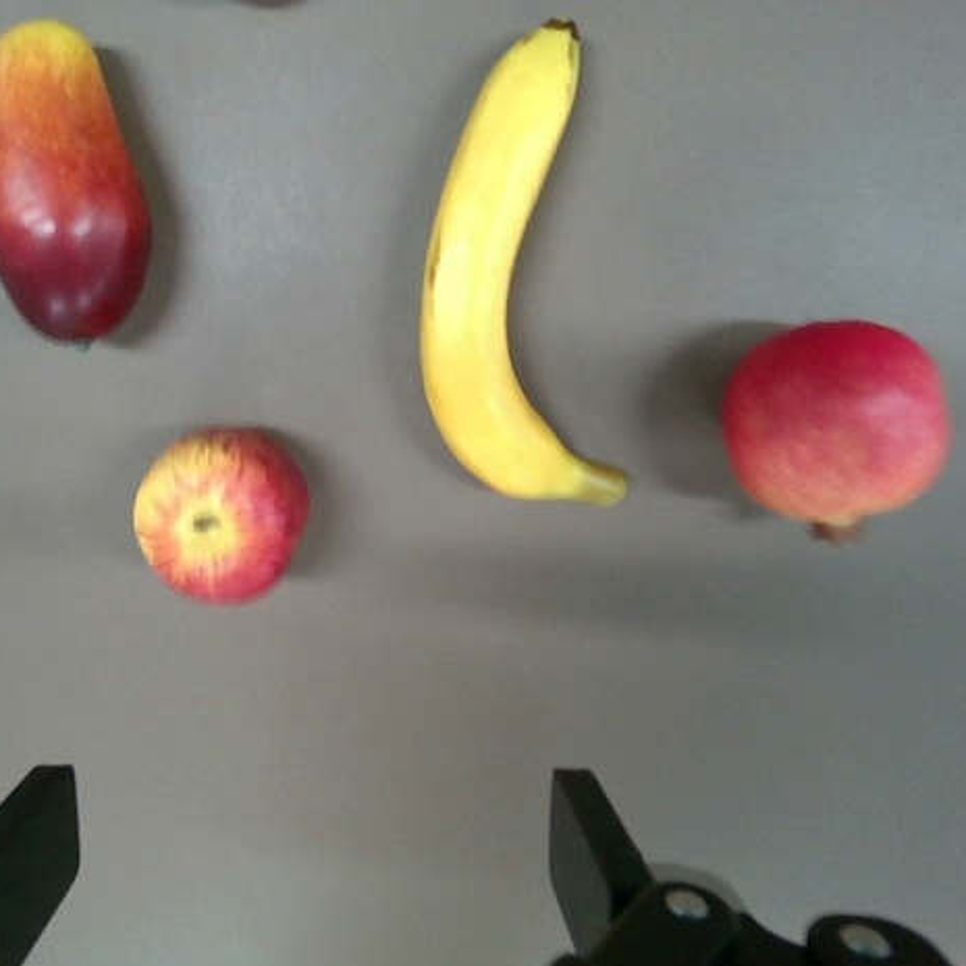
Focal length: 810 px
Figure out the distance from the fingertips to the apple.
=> approx. 17.6 cm
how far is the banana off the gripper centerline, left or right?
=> 6.0 cm to the right
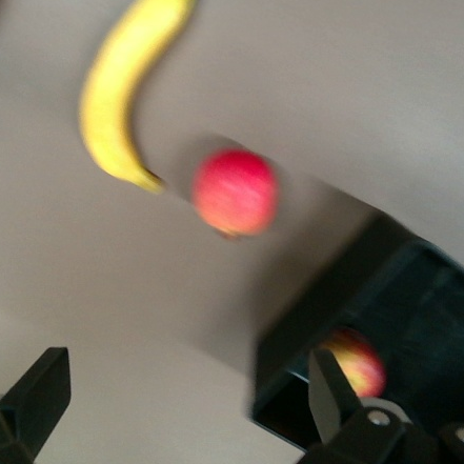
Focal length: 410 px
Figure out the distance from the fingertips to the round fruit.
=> approx. 20.5 cm
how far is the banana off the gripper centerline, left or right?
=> 7.2 cm to the left
